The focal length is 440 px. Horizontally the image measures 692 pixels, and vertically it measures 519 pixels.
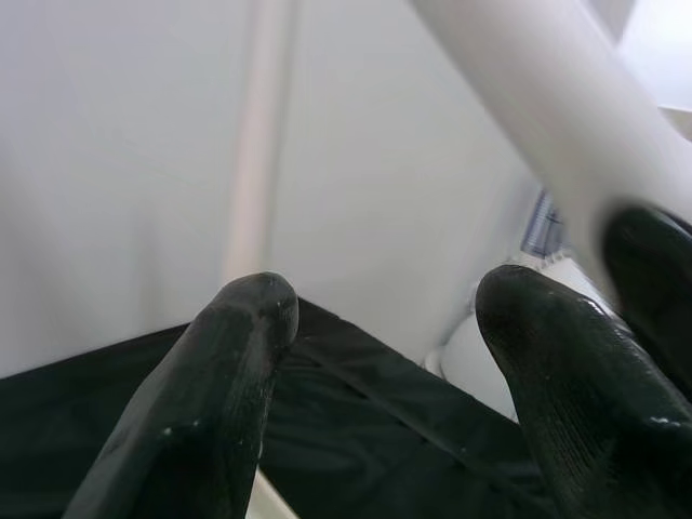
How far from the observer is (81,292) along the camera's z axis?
383 mm

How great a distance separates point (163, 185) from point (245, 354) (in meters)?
0.387

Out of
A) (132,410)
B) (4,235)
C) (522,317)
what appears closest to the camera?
(132,410)

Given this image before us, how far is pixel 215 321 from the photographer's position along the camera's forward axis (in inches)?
2.80

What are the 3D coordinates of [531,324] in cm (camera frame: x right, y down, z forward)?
(3.3, 1.2, 7.8)

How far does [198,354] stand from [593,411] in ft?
0.185

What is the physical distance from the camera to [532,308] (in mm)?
80

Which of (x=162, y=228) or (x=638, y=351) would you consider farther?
(x=162, y=228)

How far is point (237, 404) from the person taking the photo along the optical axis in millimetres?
61

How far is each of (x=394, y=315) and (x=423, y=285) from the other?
8.4 cm

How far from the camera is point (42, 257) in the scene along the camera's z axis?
348mm

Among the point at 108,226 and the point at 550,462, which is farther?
the point at 108,226

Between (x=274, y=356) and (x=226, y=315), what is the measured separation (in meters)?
0.012

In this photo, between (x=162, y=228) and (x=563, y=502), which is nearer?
(x=563, y=502)

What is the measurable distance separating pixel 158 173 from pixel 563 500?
1.350 ft

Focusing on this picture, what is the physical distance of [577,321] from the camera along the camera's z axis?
70 millimetres

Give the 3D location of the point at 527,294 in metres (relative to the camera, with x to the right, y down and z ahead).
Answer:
(0.034, 0.007, 0.083)

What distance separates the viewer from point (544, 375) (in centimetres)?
7.3

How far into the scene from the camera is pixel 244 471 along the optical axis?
0.212ft

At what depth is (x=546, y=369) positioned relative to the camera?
0.072m

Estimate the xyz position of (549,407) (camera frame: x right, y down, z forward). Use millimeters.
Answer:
(33, 24, 71)

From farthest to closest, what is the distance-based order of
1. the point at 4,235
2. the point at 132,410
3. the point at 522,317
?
the point at 4,235 → the point at 522,317 → the point at 132,410

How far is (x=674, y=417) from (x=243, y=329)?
0.197 feet
